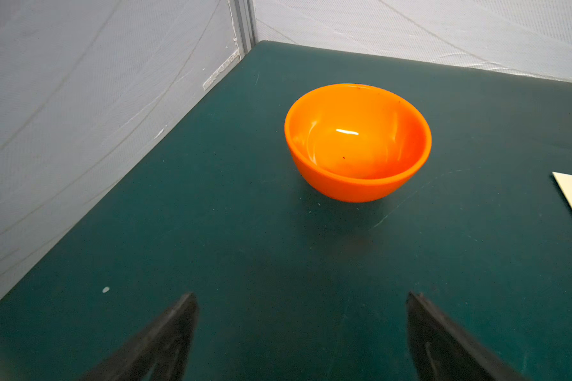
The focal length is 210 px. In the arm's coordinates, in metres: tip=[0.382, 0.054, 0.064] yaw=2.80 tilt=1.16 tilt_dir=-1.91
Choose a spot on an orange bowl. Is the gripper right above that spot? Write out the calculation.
Orange bowl: pixel (359, 137)
Spot straight below the gripper: (304, 327)
Error right in the picture: about 0.055 m
Error up in the picture: about 0.148 m
Picture right, in the arm's axes = (cos(yaw), sin(yaw)) = (cos(2.80), sin(2.80)) = (-0.942, 0.335)
Picture up, in the arm's axes = (-sin(yaw), cos(yaw)) = (-0.335, -0.942)
Move = error right * picture right + error up * picture up = 0.055 * (-0.942, 0.335) + 0.148 * (-0.335, -0.942) = (-0.101, -0.121) m
Target = tip + move = (0.382, 0.054) + (-0.101, -0.121) = (0.281, -0.067) m
Distance to move = sqrt((-0.101)^2 + (-0.121)^2) = 0.158 m
Lined up (within 0.02 m)? 0.158 >= 0.02, so no
